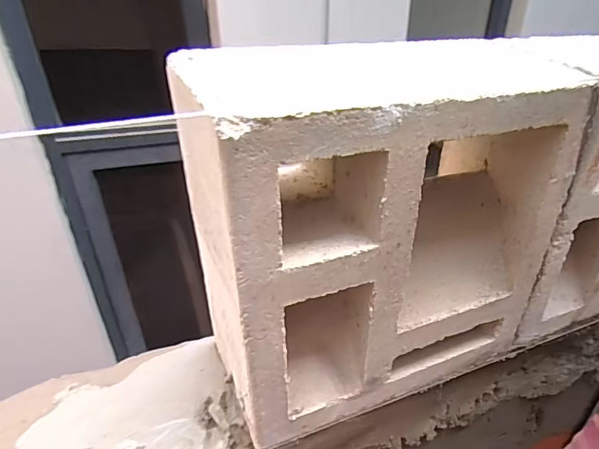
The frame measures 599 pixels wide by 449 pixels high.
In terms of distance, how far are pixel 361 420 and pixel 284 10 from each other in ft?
4.328

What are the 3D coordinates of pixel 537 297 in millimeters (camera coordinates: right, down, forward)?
(170, 52, 306)

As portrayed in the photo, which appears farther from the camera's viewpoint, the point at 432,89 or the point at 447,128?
the point at 432,89

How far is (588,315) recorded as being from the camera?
0.352m

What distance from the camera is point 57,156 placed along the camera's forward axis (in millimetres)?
1481

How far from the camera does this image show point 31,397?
31.0cm

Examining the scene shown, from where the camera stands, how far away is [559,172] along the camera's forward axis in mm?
249

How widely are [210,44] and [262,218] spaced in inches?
53.33

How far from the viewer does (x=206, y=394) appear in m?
0.306

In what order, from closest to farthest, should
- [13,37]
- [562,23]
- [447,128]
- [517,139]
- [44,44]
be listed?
1. [447,128]
2. [517,139]
3. [13,37]
4. [562,23]
5. [44,44]

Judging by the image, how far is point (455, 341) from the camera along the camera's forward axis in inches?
11.93

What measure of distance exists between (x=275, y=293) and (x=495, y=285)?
163 mm

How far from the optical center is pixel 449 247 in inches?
11.11

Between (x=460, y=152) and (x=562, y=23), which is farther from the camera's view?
(x=562, y=23)

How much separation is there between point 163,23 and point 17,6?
4.462ft

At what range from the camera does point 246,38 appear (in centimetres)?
139.6

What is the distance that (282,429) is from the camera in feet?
0.876

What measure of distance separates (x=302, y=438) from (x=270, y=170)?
0.183 metres

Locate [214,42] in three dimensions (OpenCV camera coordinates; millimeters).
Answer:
(-220, -493, 1409)

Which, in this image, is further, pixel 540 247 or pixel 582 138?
pixel 540 247

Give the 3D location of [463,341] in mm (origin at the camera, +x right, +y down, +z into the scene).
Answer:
(116, 83, 306)

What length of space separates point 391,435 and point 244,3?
129.6cm

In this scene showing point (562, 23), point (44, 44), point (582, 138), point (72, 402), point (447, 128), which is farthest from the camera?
point (44, 44)
